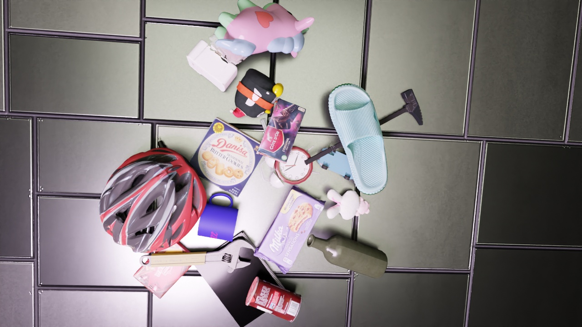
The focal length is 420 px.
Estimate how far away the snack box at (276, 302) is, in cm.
101.9
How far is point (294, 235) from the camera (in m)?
0.998
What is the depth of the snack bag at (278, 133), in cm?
99.2
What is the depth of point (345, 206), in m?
1.024
